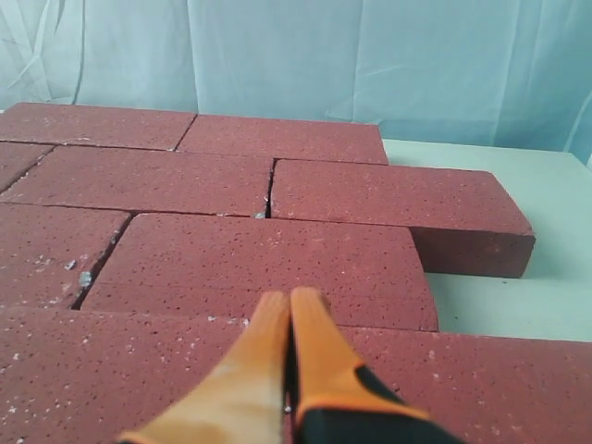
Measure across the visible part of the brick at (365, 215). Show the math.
Physical span ≈ 23.0 cm
Edges: (272, 209), (530, 226)
Apparent span = √((530 − 272)² + (226 − 209)²) = 259 px
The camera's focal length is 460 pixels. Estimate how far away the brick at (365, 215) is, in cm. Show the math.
Depth = focal length × physical span ÷ apparent span = 460 × 23.0 ÷ 259 = 40.8 cm
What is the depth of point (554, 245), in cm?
47.1
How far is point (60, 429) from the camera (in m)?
0.228
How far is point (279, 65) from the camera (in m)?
0.673
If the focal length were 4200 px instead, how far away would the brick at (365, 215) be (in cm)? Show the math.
Depth = focal length × physical span ÷ apparent span = 4200 × 23.0 ÷ 259 = 373.0 cm
